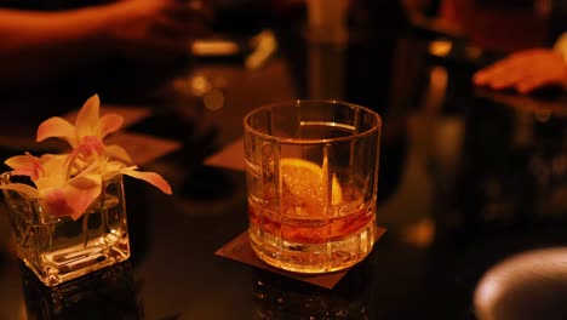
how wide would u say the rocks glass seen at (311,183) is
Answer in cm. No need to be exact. 8 cm
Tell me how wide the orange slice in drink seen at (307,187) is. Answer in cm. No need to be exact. 4 cm
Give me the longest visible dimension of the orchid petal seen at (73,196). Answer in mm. 34 mm
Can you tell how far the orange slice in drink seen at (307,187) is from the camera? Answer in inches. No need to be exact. 22 in
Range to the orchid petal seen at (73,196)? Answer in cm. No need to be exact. 54 cm
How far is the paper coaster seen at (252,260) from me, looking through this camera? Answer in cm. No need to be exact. 58 cm
